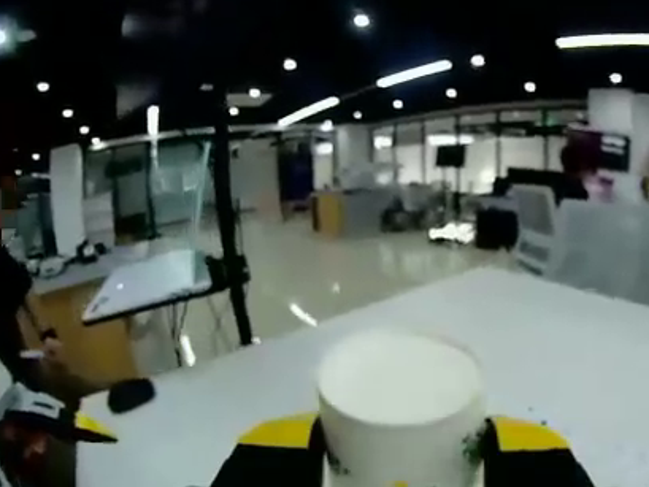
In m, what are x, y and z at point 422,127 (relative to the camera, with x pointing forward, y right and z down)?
(5.503, 1.647, -2.072)

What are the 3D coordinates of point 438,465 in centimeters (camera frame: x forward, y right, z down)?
(7.6, 2.9, 6.3)

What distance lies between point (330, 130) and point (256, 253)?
8.443 ft

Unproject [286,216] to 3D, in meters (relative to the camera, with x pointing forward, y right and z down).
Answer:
(6.318, -0.725, -0.508)

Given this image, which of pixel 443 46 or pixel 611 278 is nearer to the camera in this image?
pixel 611 278

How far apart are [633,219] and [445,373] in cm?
96.0

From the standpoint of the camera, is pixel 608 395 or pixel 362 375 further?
pixel 608 395

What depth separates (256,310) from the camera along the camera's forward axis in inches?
120.13

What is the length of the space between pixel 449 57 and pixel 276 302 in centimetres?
366.6

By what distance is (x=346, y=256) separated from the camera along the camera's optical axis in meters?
4.614

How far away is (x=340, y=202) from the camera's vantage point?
17.564 ft

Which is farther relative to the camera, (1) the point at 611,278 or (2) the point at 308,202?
(2) the point at 308,202

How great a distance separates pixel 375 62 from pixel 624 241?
4457 mm

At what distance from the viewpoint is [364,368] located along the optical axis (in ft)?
0.318

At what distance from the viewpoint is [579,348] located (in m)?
0.474

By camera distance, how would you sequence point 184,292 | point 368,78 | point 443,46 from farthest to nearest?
point 368,78 → point 443,46 → point 184,292

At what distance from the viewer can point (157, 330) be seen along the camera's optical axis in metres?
2.045

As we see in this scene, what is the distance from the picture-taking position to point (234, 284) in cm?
73.7

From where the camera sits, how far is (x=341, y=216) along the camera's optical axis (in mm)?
5383

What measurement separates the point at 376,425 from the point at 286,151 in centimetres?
627.5

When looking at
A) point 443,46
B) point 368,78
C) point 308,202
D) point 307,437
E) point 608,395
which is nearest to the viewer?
point 307,437

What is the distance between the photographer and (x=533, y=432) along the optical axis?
0.075 m

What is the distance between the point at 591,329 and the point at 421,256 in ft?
12.571
